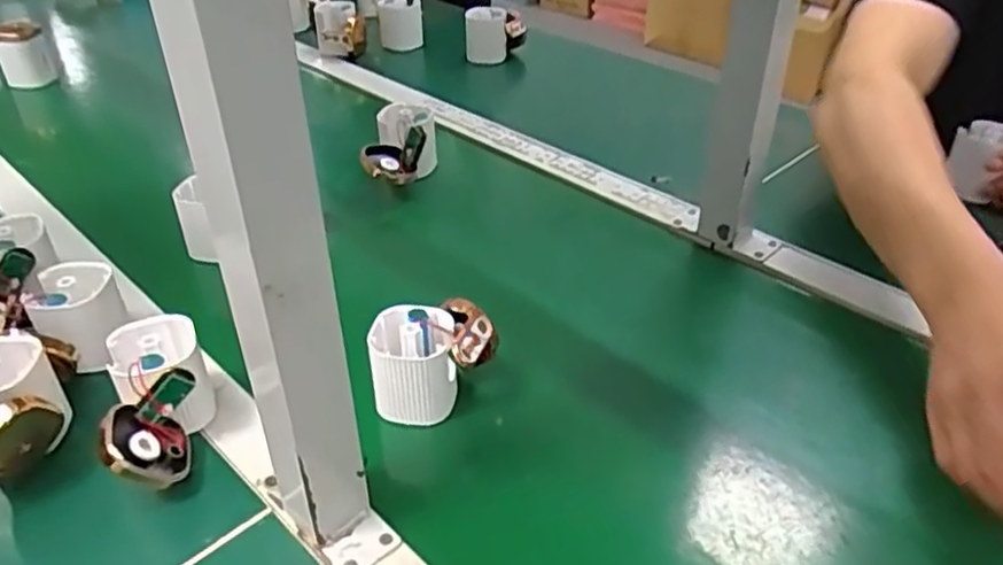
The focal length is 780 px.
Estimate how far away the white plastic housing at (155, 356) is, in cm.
51.6
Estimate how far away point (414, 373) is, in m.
0.507
